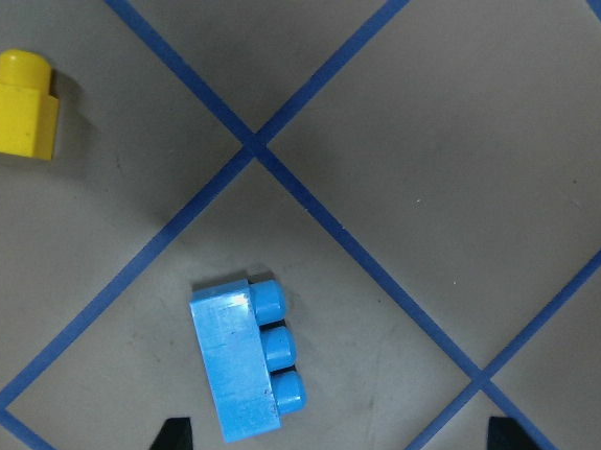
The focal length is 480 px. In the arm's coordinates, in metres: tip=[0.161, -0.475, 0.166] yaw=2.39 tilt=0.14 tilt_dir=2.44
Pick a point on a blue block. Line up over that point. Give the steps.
Blue block: pixel (243, 350)
Where the gripper would land: (289, 311)
Error right in the picture ≈ -0.032 m
Error up in the picture ≈ -0.015 m
Picture right, in the arm's axes = (cos(yaw), sin(yaw)) = (cos(2.39), sin(2.39)) = (-0.731, 0.683)
Picture up, in the arm's axes = (-sin(yaw), cos(yaw)) = (-0.683, -0.731)
Move = error right * picture right + error up * picture up = -0.032 * (-0.731, 0.683) + (-0.015) * (-0.683, -0.731) = (0.034, -0.011) m
New position = tip + move = (0.161, -0.475) + (0.034, -0.011) = (0.195, -0.486) m
Distance to move = sqrt(0.034^2 + (-0.011)^2) = 0.036 m
Lined up already (within 0.02 m)? 0.036 >= 0.02, so no
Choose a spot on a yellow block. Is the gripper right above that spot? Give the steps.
Yellow block: pixel (13, 112)
Where the gripper would land: (289, 311)
Error right in the picture ≈ -0.150 m
Error up in the picture ≈ 0.127 m
Picture right, in the arm's axes = (cos(yaw), sin(yaw)) = (cos(2.39), sin(2.39)) = (-0.731, 0.683)
Picture up, in the arm's axes = (-sin(yaw), cos(yaw)) = (-0.683, -0.731)
Move = error right * picture right + error up * picture up = -0.150 * (-0.731, 0.683) + 0.127 * (-0.683, -0.731) = (0.023, -0.195) m
New position = tip + move = (0.161, -0.475) + (0.023, -0.195) = (0.184, -0.670) m
Distance to move = sqrt(0.023^2 + (-0.195)^2) = 0.196 m
Lined up (within 0.02 m)? 0.196 >= 0.02, so no
